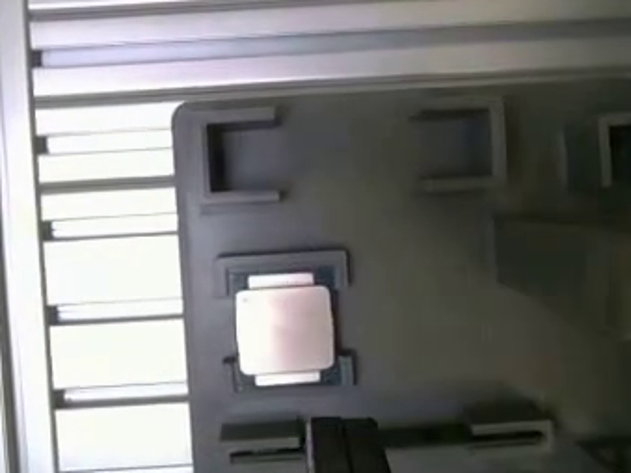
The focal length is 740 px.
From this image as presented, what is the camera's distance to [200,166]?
0.289 meters

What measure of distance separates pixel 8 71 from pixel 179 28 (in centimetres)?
8.1

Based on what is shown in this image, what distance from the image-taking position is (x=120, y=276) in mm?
335

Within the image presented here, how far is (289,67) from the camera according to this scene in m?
0.333

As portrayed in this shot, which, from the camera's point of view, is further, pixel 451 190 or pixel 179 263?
pixel 179 263

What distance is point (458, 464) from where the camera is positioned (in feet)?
1.091

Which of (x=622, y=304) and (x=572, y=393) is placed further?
(x=572, y=393)

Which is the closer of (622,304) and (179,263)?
(622,304)

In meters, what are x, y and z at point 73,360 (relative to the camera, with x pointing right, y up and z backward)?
(-0.112, -0.057, -0.337)

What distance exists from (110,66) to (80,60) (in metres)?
0.014

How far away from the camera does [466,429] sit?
326 mm

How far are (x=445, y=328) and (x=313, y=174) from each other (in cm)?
9.2

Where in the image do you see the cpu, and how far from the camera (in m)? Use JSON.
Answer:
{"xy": [285, 332], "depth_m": 0.318}

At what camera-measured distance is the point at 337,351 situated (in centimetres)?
33.3

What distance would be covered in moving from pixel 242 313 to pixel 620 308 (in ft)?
0.537

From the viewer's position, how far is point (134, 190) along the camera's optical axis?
33.3 cm

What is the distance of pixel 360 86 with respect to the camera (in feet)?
1.103

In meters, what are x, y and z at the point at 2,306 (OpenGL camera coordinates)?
(-0.145, -0.032, -0.335)
